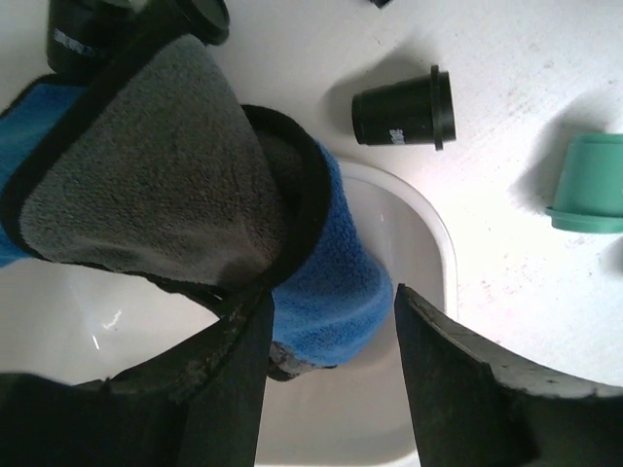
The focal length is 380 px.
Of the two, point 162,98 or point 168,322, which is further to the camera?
point 168,322

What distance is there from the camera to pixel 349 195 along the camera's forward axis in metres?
0.21

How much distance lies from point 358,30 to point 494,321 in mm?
179

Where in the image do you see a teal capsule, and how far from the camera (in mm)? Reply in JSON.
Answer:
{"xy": [594, 185], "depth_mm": 164}

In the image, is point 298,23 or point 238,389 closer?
point 238,389

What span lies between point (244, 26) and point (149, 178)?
0.10m

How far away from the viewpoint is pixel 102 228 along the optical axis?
14.9cm

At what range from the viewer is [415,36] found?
0.17 metres

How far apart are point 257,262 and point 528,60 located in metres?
0.15

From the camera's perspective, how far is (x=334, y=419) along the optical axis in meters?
0.22

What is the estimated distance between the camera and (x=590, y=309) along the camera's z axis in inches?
8.51

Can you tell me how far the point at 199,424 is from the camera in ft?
0.22

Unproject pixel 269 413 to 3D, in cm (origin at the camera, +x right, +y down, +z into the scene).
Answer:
(-2.6, 10.9, 23.1)

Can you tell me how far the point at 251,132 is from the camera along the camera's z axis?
5.31 inches

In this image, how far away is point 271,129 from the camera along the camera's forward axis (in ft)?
0.44

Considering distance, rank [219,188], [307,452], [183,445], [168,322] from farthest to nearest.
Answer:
[168,322] → [307,452] → [219,188] → [183,445]

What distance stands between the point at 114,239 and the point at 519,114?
0.19m

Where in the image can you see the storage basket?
(419, 243)

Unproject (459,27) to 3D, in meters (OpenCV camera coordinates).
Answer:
(0.067, -0.093, 0.169)
